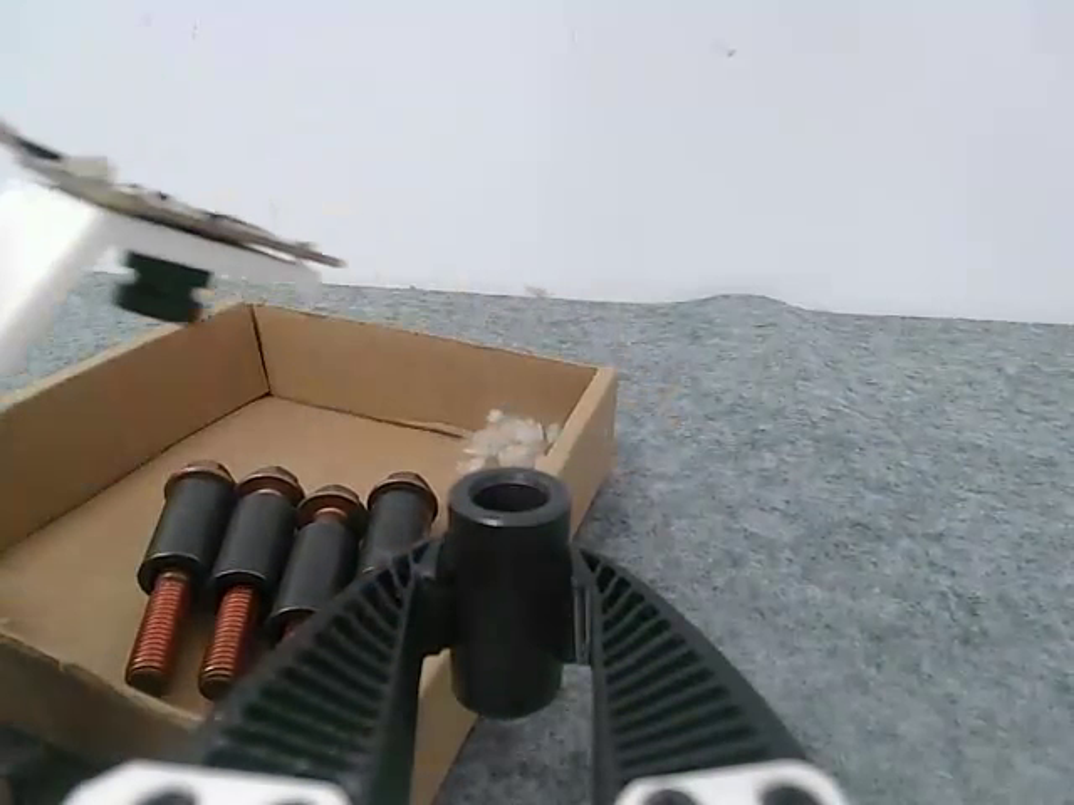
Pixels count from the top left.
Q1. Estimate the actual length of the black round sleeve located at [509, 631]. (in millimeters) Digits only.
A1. 38

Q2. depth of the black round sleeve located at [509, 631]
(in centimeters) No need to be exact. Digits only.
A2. 11

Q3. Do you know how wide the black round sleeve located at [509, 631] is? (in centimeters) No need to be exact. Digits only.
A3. 2

